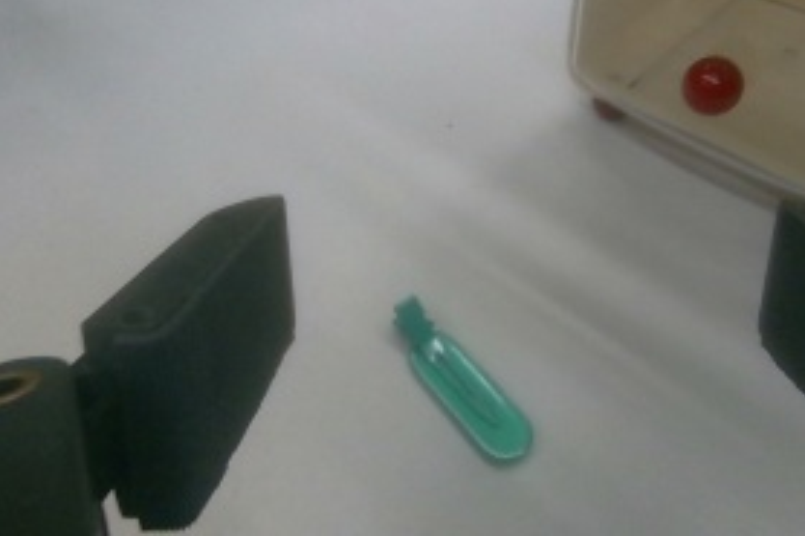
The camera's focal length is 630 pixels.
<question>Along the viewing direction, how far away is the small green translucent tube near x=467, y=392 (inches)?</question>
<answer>7.0 inches</answer>
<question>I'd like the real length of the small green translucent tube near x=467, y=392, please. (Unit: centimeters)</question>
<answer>5.5 centimeters</answer>
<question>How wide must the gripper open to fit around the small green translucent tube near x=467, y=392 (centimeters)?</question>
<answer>1.5 centimeters</answer>
